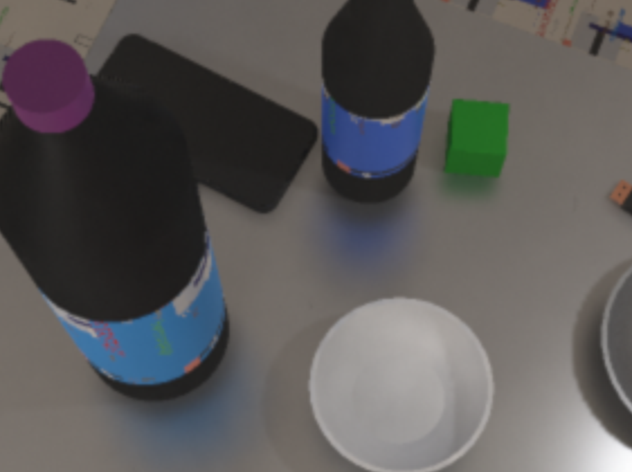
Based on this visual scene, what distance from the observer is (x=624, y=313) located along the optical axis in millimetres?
718

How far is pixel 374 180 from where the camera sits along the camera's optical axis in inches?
28.69

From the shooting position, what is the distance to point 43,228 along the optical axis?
0.488 m

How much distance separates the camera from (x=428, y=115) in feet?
2.571

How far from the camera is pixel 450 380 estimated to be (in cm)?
71.1

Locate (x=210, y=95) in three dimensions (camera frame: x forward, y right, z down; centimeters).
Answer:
(78.0, -6.7, -8.9)

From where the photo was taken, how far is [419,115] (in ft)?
2.224

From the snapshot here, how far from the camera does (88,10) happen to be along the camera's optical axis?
1.781 metres

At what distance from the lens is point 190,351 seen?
0.653 m
